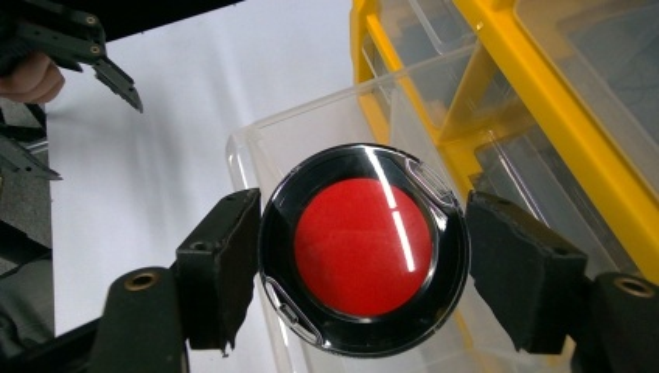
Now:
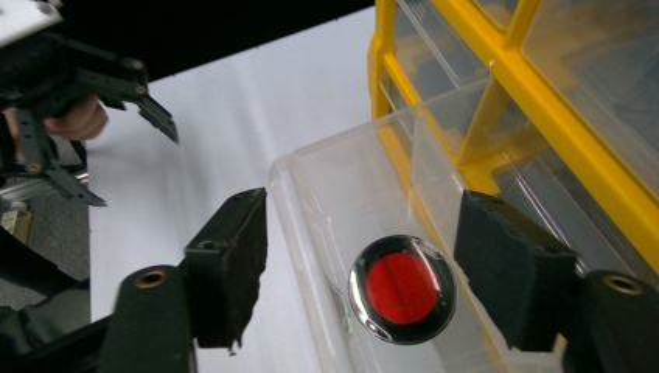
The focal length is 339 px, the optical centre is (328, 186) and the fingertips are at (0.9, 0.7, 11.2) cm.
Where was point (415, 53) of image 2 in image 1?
[401, 16]
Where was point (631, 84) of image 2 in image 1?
[632, 56]
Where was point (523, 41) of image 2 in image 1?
[515, 2]
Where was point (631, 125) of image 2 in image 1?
[622, 100]
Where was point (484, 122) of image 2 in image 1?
[468, 93]
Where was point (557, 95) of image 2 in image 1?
[549, 66]
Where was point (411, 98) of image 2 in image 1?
[393, 64]
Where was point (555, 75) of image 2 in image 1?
[549, 42]
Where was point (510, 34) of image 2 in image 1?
out of view
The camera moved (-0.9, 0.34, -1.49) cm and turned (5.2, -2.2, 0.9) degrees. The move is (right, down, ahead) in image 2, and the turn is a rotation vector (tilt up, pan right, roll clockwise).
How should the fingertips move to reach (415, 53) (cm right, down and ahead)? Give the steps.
Match in image 1: (401, 16)
Lens distortion: small
Corrected for the turn = (401, 16) rotated by (-5.2, 2.2, -0.9) degrees = (409, 50)
Parallax in x = 409 - 415 = -6 px, too small to triangulate
Estimated depth ~ 24.5 cm
Right of the camera = (x - centre x) * depth / focal length = (415 - 328) * 24.5 / 339 = 6.3 cm
Down from the camera = (y - centre y) * depth / focal length = (53 - 186) * 24.5 / 339 = -9.6 cm
Offset = (right, down, depth) - fingertips = (6.3, -9.6, 24.5) - (0.9, 0.7, 11.2) = (5.4, -10.3, 13.3) cm
If I closed now, would that point be between the fingertips? no
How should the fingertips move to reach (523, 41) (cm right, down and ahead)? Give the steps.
Match in image 1: (515, 2)
Lens distortion: small
Corrected for the turn = (515, 2) rotated by (-5.2, 2.2, -0.9) degrees = (521, 34)
Parallax in y = 34 - 41 = -7 px, too small to triangulate
Estimated depth ~ 14.3 cm
Right of the camera = (x - centre x) * depth / focal length = (523 - 328) * 14.3 / 339 = 8.2 cm
Down from the camera = (y - centre y) * depth / focal length = (41 - 186) * 14.3 / 339 = -6.1 cm
Offset = (right, down, depth) - fingertips = (8.2, -6.1, 14.3) - (0.9, 0.7, 11.2) = (7.3, -6.8, 3.1) cm
If I closed now, would that point be between the fingertips? no
